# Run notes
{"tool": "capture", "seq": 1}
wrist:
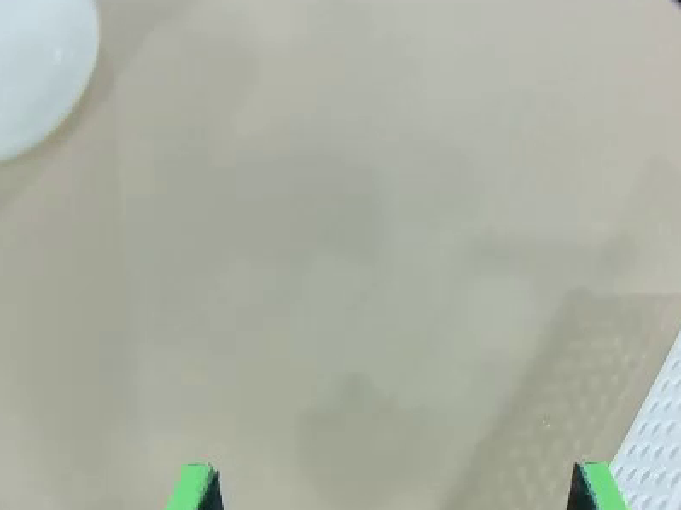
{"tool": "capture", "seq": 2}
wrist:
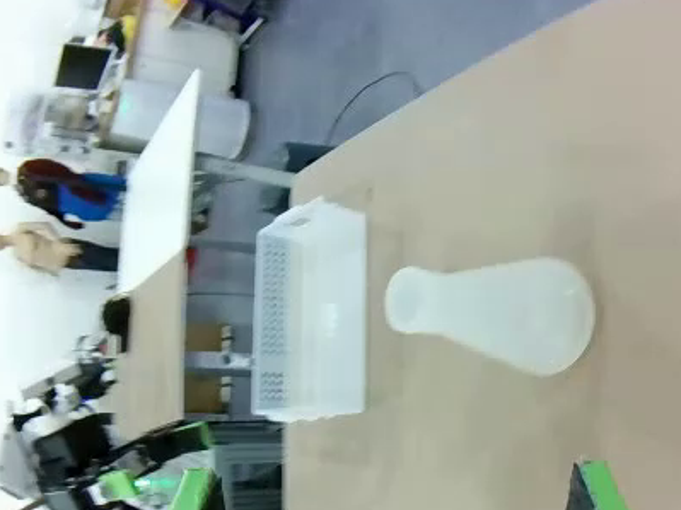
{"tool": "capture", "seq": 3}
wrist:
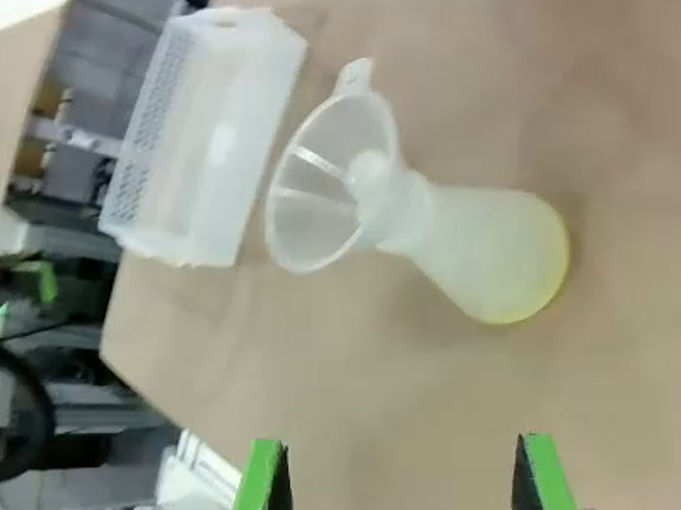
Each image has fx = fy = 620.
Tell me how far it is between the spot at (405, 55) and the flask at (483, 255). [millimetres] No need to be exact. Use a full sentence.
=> The distance of the spot at (405, 55) from the flask at (483, 255) is about 282 mm.
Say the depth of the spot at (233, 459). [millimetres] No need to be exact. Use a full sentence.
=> From the viewpoint of this photo, the spot at (233, 459) is 630 mm away.
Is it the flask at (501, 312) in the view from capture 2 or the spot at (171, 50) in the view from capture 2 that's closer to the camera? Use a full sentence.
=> Looking at the flask at (501, 312) in the view from capture 2 and the spot at (171, 50) in the view from capture 2, the camera sits closer to the flask at (501, 312) in the view from capture 2.
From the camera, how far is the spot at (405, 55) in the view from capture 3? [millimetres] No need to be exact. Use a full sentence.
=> The spot at (405, 55) in the view from capture 3 is at a depth of 582 mm.
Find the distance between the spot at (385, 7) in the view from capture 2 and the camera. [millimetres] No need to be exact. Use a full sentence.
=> The z-distance from the camera to the spot at (385, 7) in the view from capture 2 is 2608 mm.
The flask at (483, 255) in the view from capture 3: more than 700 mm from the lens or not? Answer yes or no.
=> no
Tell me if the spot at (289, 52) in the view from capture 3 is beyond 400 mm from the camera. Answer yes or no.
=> yes
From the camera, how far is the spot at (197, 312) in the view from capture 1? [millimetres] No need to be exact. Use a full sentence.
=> The camera sees the spot at (197, 312) in the view from capture 1 at a depth of 257 mm.
